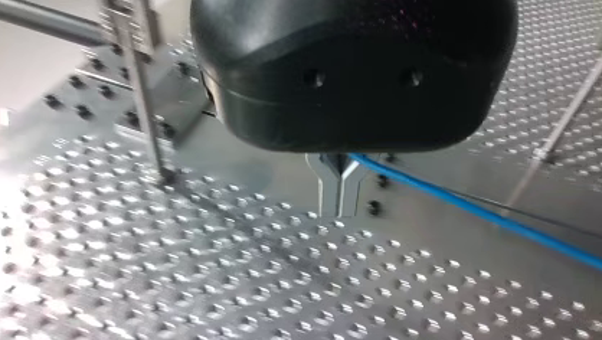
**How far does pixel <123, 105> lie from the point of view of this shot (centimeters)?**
From where the picture was taken, pixel <123, 105> is about 37cm away.

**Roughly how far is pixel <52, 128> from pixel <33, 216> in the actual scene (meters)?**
Pixel <52, 128> and pixel <33, 216> are 0.09m apart.

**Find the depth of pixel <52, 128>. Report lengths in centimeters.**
Looking through the camera, pixel <52, 128> is about 34cm away.

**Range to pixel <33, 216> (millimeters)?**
Looking through the camera, pixel <33, 216> is about 286mm away.

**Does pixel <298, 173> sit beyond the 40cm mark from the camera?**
no

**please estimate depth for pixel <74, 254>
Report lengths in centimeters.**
Pixel <74, 254> lies at roughly 27cm from the camera.

